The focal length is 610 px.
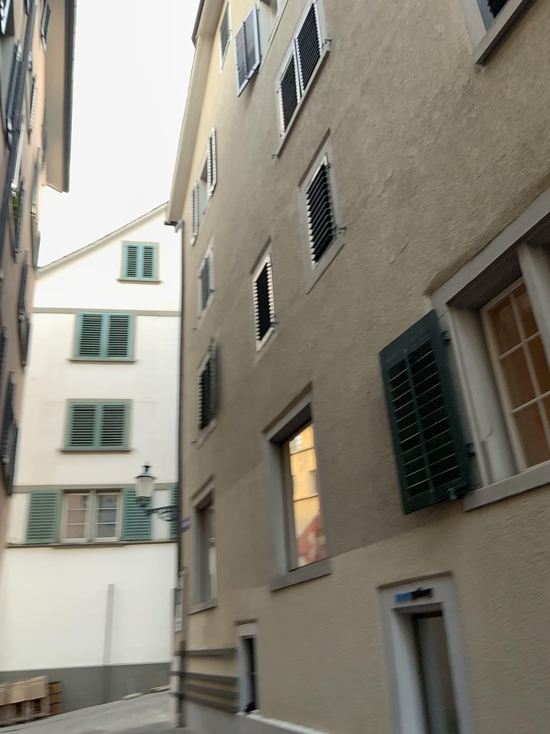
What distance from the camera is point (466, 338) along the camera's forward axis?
14.8ft

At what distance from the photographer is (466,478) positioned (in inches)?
162

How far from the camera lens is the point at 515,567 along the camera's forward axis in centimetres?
362

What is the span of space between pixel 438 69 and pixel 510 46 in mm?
654

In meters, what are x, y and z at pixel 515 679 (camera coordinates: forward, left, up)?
(3.53, -1.37, -1.80)

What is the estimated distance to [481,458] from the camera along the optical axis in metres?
4.14

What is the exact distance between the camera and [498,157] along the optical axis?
4109 millimetres

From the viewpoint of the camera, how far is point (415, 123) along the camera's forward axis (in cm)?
491

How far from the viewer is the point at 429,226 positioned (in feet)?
15.6

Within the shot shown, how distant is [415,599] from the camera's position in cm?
457

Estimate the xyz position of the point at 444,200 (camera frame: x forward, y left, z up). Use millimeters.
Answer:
(4621, -1261, 1233)

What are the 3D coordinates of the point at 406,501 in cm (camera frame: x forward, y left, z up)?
(467, -99, -104)

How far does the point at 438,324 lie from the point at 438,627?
216 cm

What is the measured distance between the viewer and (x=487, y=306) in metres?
4.72
